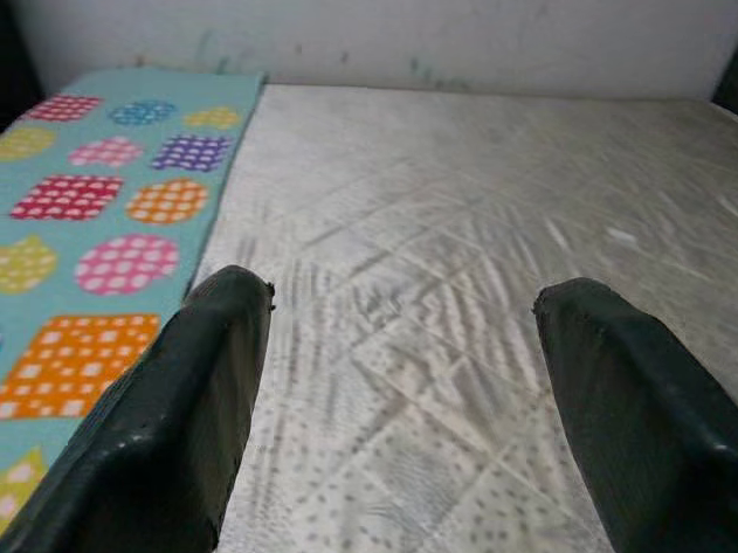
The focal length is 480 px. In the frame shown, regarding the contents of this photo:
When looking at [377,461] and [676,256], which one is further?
[676,256]

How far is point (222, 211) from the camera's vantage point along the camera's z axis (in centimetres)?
73.9

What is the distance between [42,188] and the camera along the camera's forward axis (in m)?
0.746

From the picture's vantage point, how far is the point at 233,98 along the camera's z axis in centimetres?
106.5

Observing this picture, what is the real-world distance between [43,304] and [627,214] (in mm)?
873

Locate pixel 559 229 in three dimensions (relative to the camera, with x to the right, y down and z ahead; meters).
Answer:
(0.304, -0.075, 0.761)

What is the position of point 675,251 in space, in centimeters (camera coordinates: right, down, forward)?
(47.3, -3.8, 73.6)

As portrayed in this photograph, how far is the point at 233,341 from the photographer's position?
75 millimetres

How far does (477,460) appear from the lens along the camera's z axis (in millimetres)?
443

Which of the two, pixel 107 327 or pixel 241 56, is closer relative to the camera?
pixel 107 327

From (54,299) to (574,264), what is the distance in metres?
0.685

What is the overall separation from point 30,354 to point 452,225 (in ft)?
1.864

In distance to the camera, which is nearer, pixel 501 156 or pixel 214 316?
pixel 214 316

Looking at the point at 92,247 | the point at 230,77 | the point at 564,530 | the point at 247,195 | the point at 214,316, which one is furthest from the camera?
the point at 230,77

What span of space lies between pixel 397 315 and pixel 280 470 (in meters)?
0.233

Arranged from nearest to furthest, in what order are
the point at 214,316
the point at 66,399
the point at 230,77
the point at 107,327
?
the point at 214,316
the point at 66,399
the point at 107,327
the point at 230,77

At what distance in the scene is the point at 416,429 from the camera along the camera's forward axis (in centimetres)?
46.4

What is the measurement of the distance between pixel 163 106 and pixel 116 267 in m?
0.529

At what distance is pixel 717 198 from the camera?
2.897 ft

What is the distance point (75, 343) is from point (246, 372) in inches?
20.86

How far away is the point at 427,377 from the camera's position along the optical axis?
514mm

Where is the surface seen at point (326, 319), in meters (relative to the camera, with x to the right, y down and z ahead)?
(-0.050, 0.052, 0.571)

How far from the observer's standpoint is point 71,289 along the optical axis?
583mm
